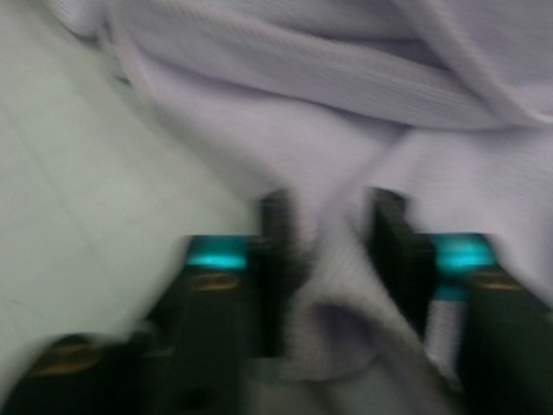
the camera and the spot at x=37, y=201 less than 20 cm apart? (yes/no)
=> Yes
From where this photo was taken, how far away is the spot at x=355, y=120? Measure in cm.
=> 12
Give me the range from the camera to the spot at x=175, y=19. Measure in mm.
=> 103
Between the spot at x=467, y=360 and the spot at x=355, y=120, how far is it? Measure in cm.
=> 8
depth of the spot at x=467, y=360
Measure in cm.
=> 6
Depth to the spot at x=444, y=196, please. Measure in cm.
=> 10
